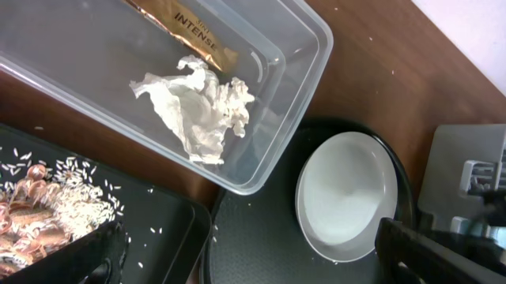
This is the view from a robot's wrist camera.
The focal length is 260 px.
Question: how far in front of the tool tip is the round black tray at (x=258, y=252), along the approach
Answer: Moving straight along its axis, the tool tip reaches the level of the round black tray at (x=258, y=252) after 16.4 cm.

